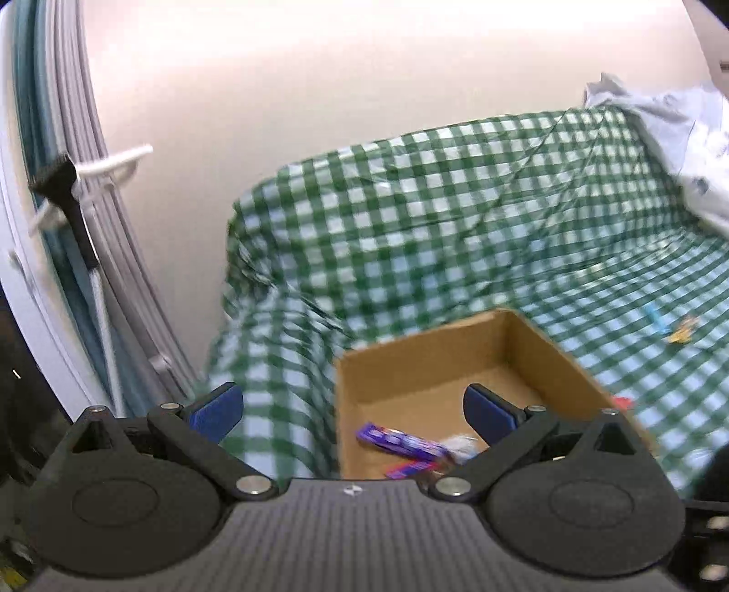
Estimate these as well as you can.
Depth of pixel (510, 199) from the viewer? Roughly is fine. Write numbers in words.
Twenty-eight inches
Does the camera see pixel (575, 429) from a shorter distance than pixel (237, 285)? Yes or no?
Yes
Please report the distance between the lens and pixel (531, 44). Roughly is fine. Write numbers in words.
Twenty-eight inches
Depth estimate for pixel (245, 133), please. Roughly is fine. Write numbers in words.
Thirty-one inches
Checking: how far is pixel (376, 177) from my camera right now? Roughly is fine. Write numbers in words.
Twenty-eight inches
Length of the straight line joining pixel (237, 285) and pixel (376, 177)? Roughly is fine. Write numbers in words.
Seventeen inches
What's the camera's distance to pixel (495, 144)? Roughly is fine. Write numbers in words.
Twenty-eight inches
